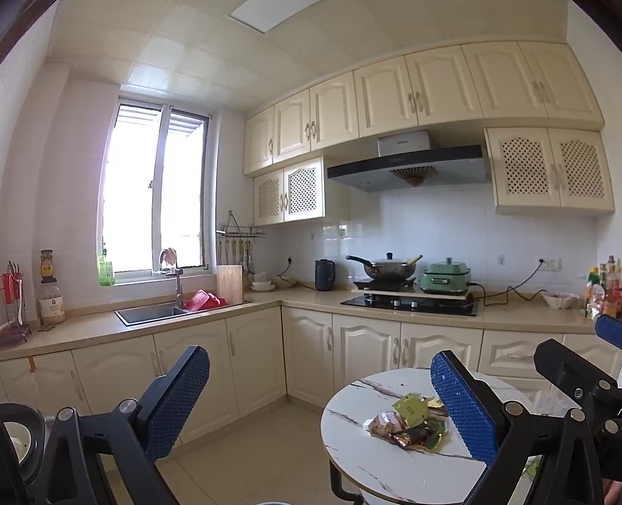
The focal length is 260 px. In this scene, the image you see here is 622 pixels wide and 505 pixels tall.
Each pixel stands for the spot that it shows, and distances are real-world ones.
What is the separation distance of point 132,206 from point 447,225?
214.6cm

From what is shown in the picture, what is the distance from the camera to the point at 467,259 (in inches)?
62.95

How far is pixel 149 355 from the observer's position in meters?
1.070

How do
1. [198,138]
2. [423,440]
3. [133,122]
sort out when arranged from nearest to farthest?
[423,440], [133,122], [198,138]

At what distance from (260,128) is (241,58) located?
762 millimetres

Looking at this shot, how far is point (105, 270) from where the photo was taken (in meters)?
1.356

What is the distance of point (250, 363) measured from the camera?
5.151 ft

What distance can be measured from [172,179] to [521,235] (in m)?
2.470

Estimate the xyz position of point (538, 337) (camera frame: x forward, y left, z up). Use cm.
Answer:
(86.7, -100.4, -36.4)

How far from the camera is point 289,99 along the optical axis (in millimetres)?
1966

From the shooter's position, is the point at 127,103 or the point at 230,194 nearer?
the point at 127,103

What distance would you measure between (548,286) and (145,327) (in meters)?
2.246

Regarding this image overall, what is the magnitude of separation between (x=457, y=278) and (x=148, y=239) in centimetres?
194.6

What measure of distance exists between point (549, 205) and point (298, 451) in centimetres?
182.3

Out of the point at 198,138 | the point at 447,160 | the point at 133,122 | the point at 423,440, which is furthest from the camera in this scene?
the point at 198,138

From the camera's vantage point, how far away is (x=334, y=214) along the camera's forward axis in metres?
2.005

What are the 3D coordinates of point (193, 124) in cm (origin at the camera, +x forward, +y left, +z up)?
(201.7, 99.3, 109.5)

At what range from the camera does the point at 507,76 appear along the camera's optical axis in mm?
927

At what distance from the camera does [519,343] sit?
36.44 inches

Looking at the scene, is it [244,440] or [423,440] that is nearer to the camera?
[423,440]

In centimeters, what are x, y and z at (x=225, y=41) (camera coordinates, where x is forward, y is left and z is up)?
(124.9, 52.3, 128.8)

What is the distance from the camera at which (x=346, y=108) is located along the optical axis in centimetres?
162.5

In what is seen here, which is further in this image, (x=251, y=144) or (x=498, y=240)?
(x=251, y=144)
